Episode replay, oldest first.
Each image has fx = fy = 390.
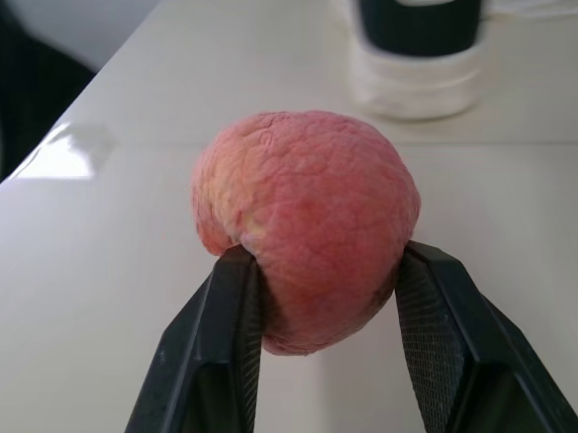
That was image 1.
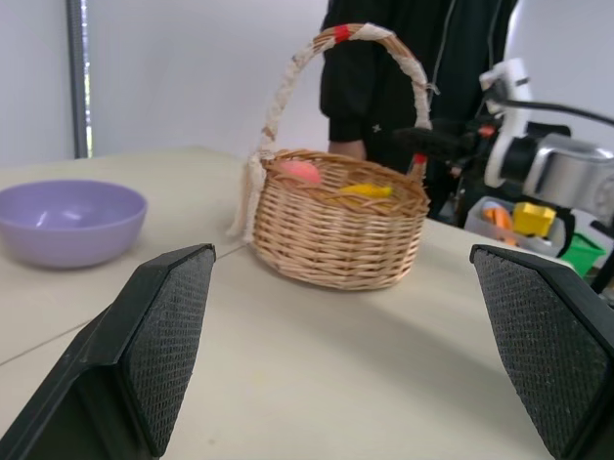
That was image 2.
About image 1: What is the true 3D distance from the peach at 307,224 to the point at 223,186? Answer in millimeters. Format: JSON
{"answer_mm": 23}
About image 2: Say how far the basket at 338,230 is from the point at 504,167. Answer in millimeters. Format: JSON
{"answer_mm": 163}
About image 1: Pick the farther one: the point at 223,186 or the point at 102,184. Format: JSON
{"answer": "point at 102,184"}
